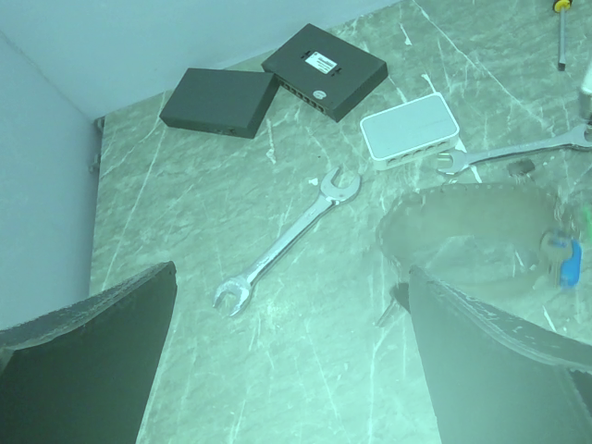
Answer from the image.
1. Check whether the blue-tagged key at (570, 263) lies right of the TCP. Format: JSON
{"estimate": true}
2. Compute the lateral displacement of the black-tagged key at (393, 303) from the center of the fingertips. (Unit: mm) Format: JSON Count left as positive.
{"left_mm": -92}
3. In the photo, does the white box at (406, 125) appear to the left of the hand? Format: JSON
{"estimate": false}
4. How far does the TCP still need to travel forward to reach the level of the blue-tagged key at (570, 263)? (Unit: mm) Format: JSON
{"estimate_mm": 110}
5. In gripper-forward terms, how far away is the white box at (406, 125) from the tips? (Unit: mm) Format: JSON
{"estimate_mm": 311}
